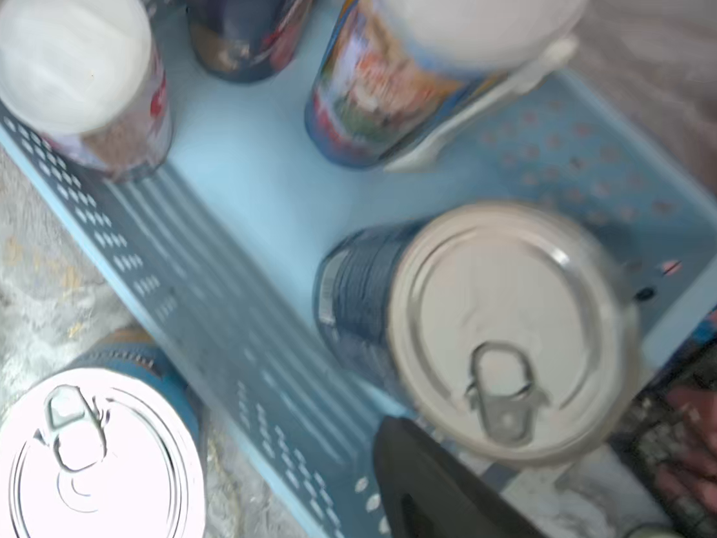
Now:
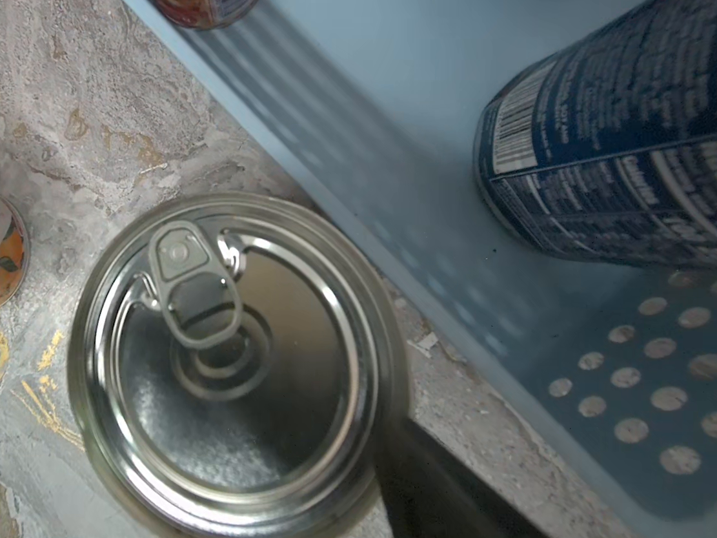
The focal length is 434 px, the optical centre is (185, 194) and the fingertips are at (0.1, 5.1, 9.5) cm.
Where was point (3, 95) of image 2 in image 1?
out of view
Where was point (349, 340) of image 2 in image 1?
[176, 475]
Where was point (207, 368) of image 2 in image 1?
[79, 489]
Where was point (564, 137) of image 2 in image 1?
[342, 314]
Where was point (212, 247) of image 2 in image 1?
[89, 404]
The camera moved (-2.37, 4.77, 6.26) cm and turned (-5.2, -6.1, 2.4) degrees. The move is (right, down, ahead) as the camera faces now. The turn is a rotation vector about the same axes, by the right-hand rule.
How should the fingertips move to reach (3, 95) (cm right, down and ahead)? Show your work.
In image 1: out of view, so can't triangulate
Depth by eye: about 25.0 cm
Right of the camera: about -10.5 cm
Down from the camera: about -5.3 cm
Offset = (right, down, depth) - fingertips = (-10.5, -5.3, 25.0) - (0.1, 5.1, 9.5) = (-10.6, -10.4, 15.5) cm
Is that point where the fingertips would close? no
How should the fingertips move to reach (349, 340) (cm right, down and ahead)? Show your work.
In image 1: (176, 475)
Lens distortion: small
Without the rotation = (176, 475) rotated by (5.2, 6.1, -2.4) degrees = (232, 422)
Parallax in x = 232 - 349 = -117 px
Pixels from centre = 232 - 185 = 47 px
Depth = (focal length * move right - pixels from centre * move ahead) / parallax = (434 * (-2.37) - 47 * 6.26) / (-117) = (-1028.58 - 294.22) / (-117) = -1322.8 / (-117) = 11.3 cm
Right of the camera: about 4.3 cm
Down from the camera: about 3.6 cm
Offset = (right, down, depth) - fingertips = (4.3, 3.6, 11.3) - (0.1, 5.1, 9.5) = (4.2, -1.5, 1.8) cm
Is that point where the fingertips would close? no
